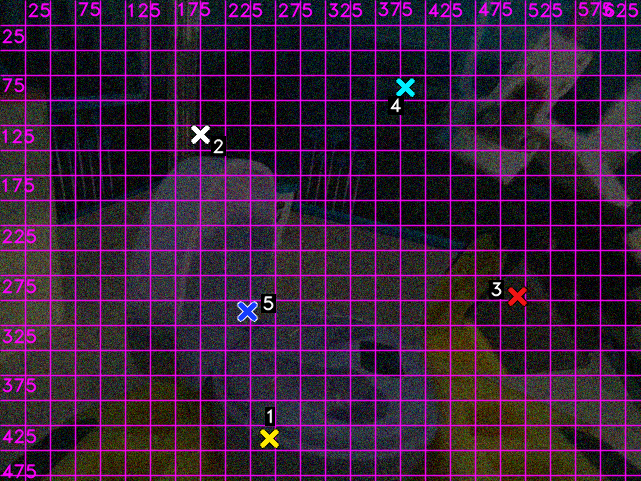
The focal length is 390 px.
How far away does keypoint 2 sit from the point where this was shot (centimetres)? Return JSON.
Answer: {"answer_cm": 78.0}
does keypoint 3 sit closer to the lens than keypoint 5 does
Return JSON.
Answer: {"answer": false}
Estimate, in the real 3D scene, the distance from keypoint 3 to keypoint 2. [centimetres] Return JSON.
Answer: {"answer_cm": 73.4}
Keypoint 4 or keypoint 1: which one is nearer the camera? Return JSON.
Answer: {"answer": "keypoint 1"}
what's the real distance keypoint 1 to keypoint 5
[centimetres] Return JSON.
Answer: {"answer_cm": 4.4}
